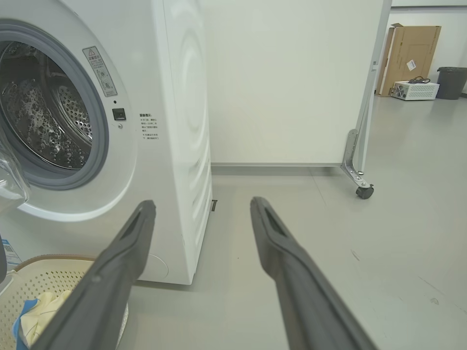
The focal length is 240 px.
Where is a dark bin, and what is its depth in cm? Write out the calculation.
Location: (452, 80)
Endpoints: (437, 82), (465, 84)
Size in pixels = √((465 − 437)² + (84 − 82)²) = 28 px
True size ≈ 25.5 cm
Distance from the camera = focal length × true size ÷ size in pixels = 240 × 25.5 ÷ 28 = 218.6 cm
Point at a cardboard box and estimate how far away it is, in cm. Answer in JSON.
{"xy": [409, 48], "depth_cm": 228.3}
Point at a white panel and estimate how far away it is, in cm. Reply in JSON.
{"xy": [282, 82], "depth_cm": 95.4}
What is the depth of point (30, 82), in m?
0.63
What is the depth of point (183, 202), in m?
0.53
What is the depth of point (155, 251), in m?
0.57
